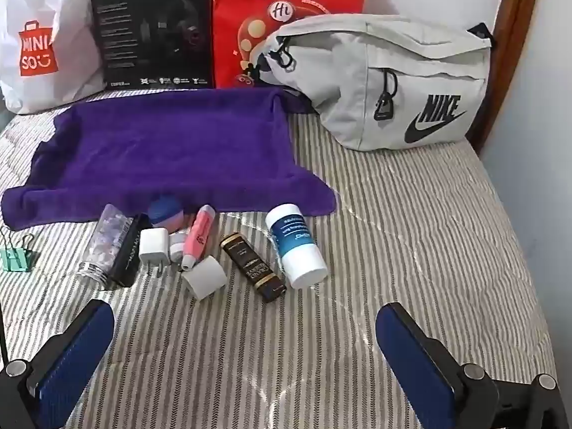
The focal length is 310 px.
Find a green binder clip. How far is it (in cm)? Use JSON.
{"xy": [15, 259], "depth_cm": 27.4}
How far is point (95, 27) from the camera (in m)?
0.421
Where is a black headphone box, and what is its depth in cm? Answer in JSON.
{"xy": [151, 15], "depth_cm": 40.8}
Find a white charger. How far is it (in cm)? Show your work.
Location: (154, 241)
Edges: (154, 228), (154, 266)
Apparent size = 266 - 228 = 38 px
Physical size ≈ 3.6 cm
Depth = focal length · physical size / apparent size = 310 · 3.6 / 38 = 29.4 cm
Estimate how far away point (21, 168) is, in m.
0.391
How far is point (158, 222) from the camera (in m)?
0.294
